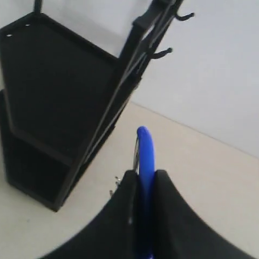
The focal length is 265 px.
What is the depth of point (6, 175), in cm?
46.7
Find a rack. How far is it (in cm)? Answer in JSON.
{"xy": [56, 103], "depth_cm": 39.6}
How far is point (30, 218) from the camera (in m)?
0.450
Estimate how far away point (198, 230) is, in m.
0.072
